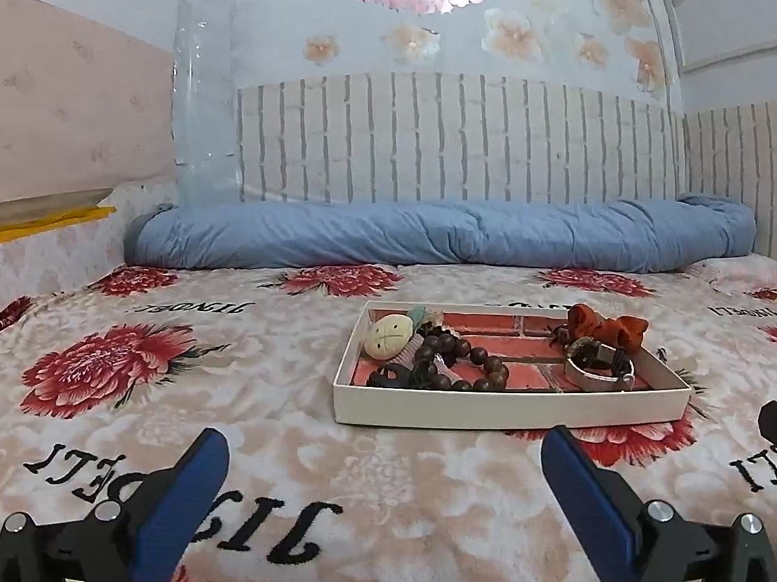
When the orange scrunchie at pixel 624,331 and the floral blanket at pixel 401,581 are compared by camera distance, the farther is the orange scrunchie.
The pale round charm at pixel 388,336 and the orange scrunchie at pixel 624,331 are 25.6 cm apart.
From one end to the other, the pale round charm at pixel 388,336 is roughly 5.6 cm.
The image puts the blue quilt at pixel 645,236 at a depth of 84.9 cm.
